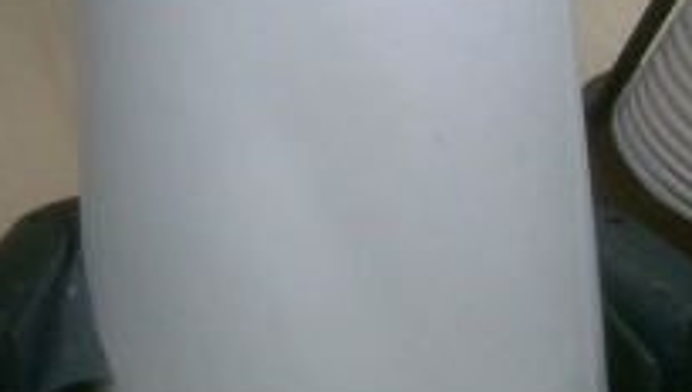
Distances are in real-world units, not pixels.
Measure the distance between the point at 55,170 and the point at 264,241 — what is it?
0.17 meters

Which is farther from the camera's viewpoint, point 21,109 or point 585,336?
point 21,109

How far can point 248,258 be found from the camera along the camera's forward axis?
59 mm

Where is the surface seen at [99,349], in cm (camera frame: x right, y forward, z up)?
(-2.3, 6.6, -1.4)

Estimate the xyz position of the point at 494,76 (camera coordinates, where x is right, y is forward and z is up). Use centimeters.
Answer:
(1.2, 6.4, 1.0)

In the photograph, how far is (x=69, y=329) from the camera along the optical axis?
6.7 centimetres

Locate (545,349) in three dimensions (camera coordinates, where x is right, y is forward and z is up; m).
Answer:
(0.017, 0.065, -0.013)

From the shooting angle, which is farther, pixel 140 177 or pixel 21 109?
pixel 21 109

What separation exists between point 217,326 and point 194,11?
0.086 feet

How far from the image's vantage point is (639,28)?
9.22 inches

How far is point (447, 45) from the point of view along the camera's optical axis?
0.06m

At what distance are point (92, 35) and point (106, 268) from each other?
2.2 cm

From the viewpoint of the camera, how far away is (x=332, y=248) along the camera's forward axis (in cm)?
5.9

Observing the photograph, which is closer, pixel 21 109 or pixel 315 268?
pixel 315 268

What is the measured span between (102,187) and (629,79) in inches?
8.41

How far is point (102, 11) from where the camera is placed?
0.07m

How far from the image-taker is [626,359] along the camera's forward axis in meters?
0.07

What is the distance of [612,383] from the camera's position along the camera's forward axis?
0.247ft

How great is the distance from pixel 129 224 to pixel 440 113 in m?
0.03

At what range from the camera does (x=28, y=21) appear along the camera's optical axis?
247 millimetres

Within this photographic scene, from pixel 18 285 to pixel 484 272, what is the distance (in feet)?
0.14
